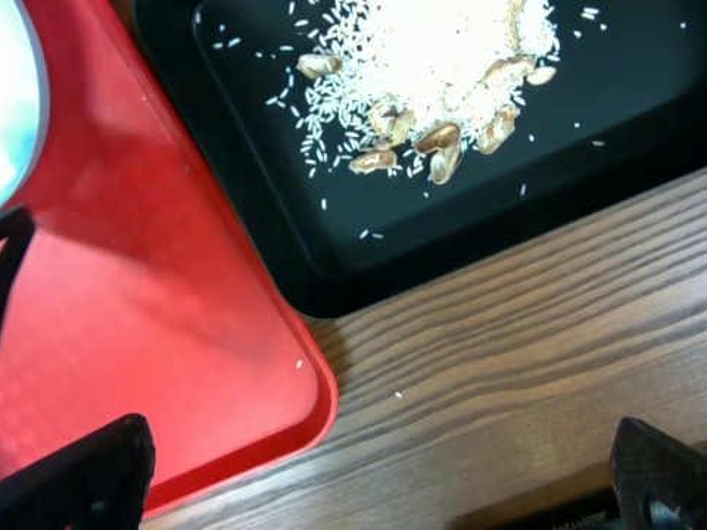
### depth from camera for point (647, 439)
Estimated at 81 millimeters.

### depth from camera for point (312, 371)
Estimated at 309 millimeters.

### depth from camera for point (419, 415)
Estimated at 312 millimeters.

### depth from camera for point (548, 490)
Estimated at 317 millimeters.

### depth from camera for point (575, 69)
Estimated at 237 millimeters.

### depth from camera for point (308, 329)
Estimated at 292 millimeters.

